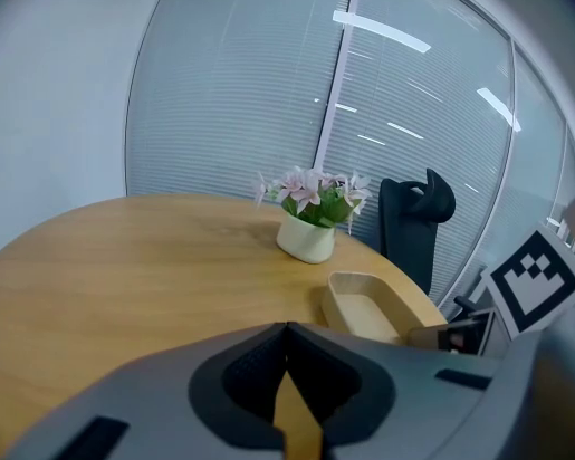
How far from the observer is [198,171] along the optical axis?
70.6 cm

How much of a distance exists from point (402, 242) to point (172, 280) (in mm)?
600

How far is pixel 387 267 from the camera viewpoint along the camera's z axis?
38.1cm

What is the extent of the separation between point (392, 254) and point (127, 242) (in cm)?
64.7

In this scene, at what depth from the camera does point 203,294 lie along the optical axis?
0.195m

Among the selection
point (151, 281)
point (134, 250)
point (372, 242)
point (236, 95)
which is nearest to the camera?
point (151, 281)

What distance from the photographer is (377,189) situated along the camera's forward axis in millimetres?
678

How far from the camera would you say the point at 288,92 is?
0.573m

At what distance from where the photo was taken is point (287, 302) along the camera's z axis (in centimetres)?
21.6

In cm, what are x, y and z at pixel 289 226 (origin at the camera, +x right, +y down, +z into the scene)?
(0.4, -0.8, 33.1)

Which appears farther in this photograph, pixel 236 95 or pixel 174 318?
pixel 236 95

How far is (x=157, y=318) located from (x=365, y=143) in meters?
0.803

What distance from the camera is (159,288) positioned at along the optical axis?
0.180 m

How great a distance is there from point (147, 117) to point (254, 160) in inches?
24.22

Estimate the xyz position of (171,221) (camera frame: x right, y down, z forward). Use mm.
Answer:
(-285, -25, 366)

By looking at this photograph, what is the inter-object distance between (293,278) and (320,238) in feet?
0.311

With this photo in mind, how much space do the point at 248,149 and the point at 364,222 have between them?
59.9 centimetres

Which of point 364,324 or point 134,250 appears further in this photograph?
point 134,250

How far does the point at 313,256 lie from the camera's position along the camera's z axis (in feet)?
1.050

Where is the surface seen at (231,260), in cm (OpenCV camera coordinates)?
(-9.7, 5.2, 27.8)

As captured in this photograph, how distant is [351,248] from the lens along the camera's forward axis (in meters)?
0.446

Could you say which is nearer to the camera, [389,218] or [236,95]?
[389,218]

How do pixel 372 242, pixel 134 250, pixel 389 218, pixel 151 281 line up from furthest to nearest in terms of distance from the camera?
1. pixel 372 242
2. pixel 389 218
3. pixel 134 250
4. pixel 151 281
